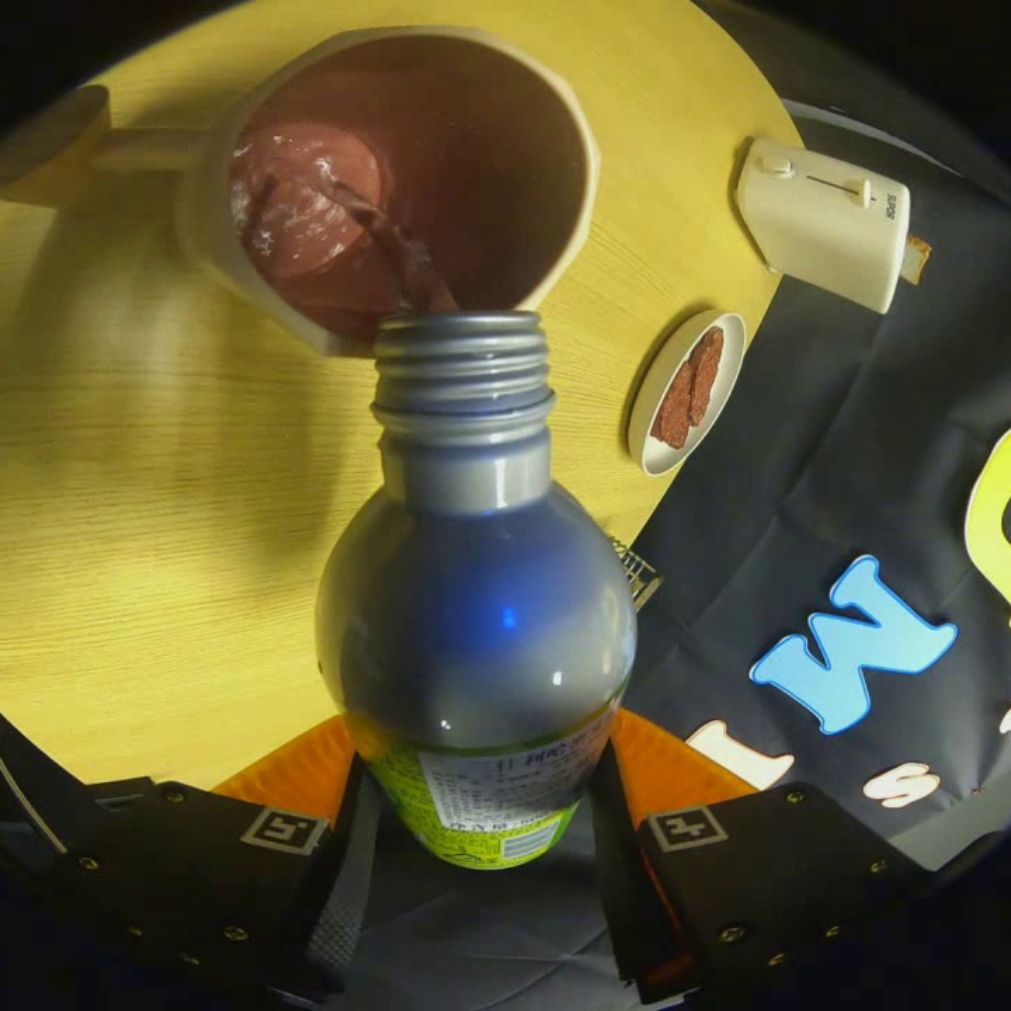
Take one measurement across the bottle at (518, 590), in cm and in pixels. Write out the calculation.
Actual size: about 5.8 cm
Opposite edges: (320, 590), (628, 590)
Apparent size = 628 - 320 = 308 px
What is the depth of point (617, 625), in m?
0.082
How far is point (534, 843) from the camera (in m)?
0.114
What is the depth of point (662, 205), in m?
0.257
